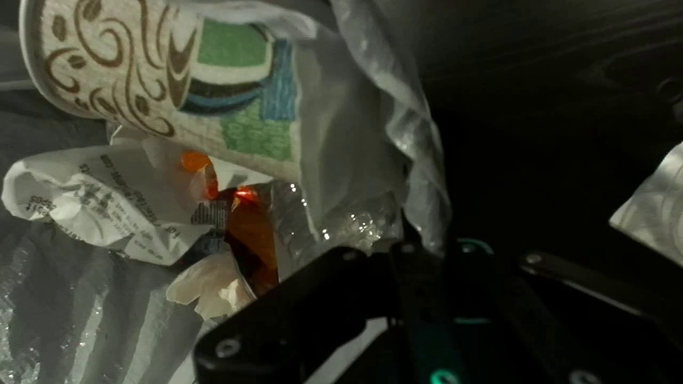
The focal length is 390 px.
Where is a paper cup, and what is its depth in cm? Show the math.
Pixel: (139, 64)
Edges: (19, 24), (295, 109)
Size in pixels = √((295 - 19)² + (109 - 24)²) = 289 px
Real size ≈ 10.2 cm
Distance = focal length · real size / size in pixels = 390 · 10.2 / 289 = 13.8 cm
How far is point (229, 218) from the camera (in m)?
0.22
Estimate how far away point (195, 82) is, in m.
0.14
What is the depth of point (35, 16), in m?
0.14
